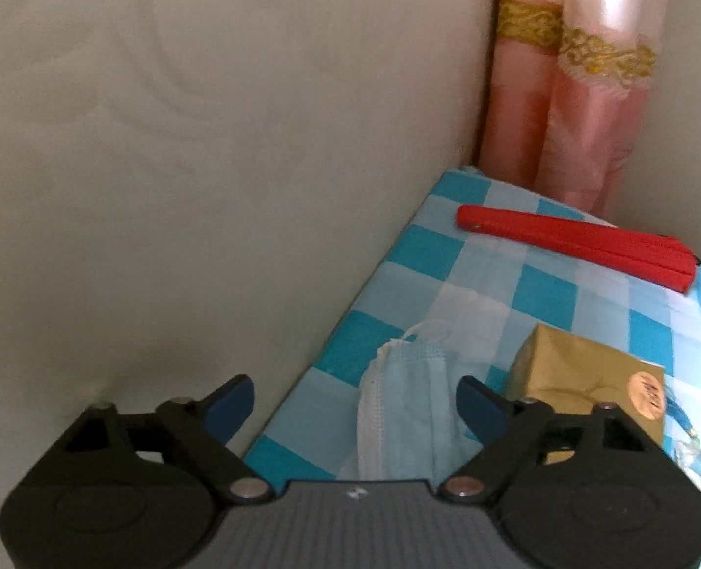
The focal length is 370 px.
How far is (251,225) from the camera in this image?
0.141m

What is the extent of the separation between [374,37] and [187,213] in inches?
5.40

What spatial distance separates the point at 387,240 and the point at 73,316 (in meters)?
0.251

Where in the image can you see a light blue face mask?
(400,405)

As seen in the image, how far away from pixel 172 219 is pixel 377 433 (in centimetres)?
14.6

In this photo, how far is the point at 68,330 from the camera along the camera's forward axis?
0.257 feet

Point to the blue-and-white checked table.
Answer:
(548,298)

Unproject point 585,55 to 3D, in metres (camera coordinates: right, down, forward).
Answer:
(0.259, -0.258, 0.283)

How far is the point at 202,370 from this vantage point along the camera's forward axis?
5.60 inches

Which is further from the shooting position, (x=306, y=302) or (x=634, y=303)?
(x=634, y=303)

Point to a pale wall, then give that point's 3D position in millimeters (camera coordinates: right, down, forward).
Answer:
(189, 160), at (-49, -38, 100)

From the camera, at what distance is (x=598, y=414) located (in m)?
0.079

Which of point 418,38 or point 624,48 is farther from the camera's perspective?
point 624,48

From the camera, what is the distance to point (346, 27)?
0.454 feet

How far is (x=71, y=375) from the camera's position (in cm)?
8.2

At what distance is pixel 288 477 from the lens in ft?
0.623

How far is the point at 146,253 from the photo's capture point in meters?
0.098

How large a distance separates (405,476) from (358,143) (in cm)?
19.0

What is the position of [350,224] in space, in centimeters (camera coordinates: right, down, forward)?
(0.0, -3.7, 22.6)

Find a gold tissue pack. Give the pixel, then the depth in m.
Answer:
(581, 381), 0.155 m

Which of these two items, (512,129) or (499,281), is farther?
(512,129)
